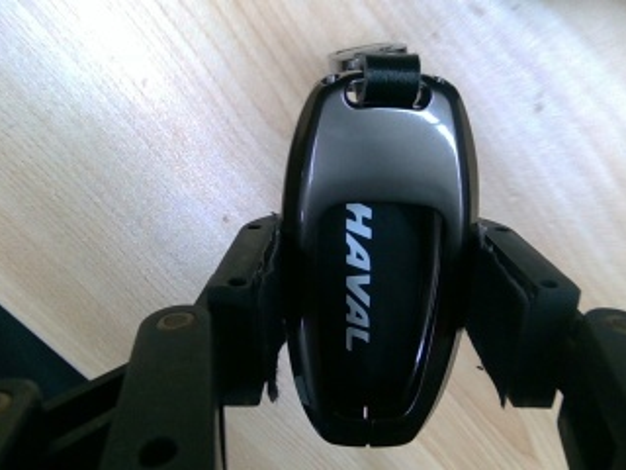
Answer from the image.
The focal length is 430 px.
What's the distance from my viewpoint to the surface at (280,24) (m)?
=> It's roughly 0.147 m from the lens.
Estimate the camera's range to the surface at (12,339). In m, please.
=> The camera is 0.187 m from the surface at (12,339).
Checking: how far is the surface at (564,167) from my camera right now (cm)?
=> Around 16.3 cm.
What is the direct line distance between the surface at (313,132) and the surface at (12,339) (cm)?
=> Best guess: 18.0 cm.
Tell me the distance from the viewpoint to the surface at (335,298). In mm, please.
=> 84 mm.
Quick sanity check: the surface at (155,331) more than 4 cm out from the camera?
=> yes
